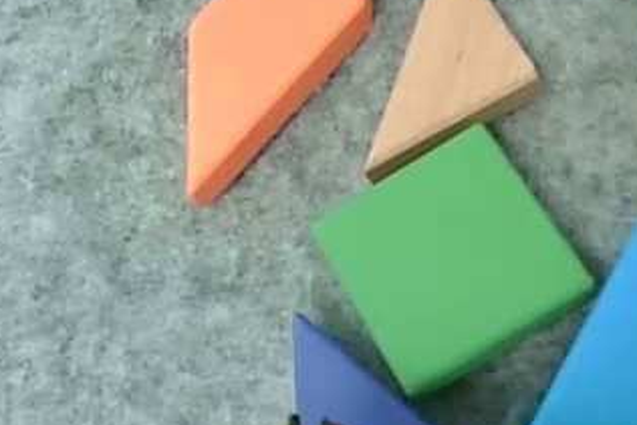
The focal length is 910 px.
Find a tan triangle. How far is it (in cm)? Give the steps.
Location: (452, 63)
Opposite edges: (404, 57), (528, 102)
Apparent size = √((528 − 404)² + (102 − 57)²) = 132 px
Actual size ≈ 2.3 cm
Depth = focal length × actual size ÷ apparent size = 910 × 2.3 ÷ 132 = 15.9 cm
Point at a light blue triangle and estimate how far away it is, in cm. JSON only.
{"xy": [623, 363], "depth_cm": 13.7}
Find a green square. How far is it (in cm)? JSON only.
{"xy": [452, 254], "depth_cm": 14.8}
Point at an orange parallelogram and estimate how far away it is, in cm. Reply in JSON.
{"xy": [277, 21], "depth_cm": 17.2}
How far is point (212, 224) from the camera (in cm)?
16.8
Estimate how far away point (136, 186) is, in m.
0.17
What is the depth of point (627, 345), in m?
0.14
